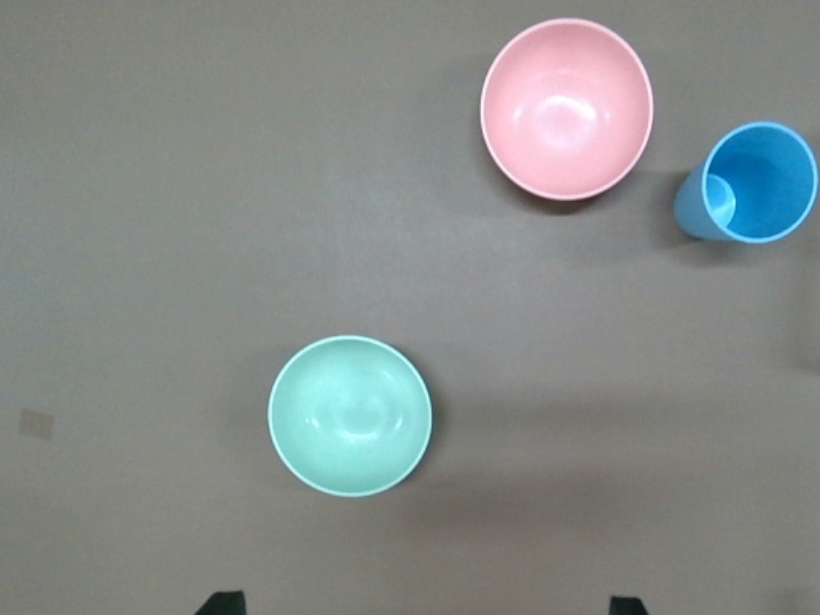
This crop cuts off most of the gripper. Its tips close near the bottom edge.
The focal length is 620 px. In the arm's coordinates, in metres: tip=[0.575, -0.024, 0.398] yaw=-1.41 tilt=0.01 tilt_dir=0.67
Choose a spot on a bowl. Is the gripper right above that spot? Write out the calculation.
Bowl: at (347, 402)
Going straight down, the gripper lands at: (459, 402)
Error right in the picture ≈ -0.099 m
Error up in the picture ≈ 0.003 m
Picture right, in the arm's axes = (cos(yaw), sin(yaw)) = (cos(-1.41), sin(-1.41)) = (0.160, -0.987)
Picture up, in the arm's axes = (-sin(yaw), cos(yaw)) = (0.987, 0.160)
Move = error right · picture right + error up · picture up = -0.099 · (0.160, -0.987) + 0.003 · (0.987, 0.160) = (-0.013, 0.098) m
Goal = tip + move = (0.575, -0.024) + (-0.013, 0.098) = (0.562, 0.074) m
Length of the move = √((-0.013)² + 0.098²) = 0.099 m
Lined up (within 0.02 m)? 0.099 ≥ 0.02, so no
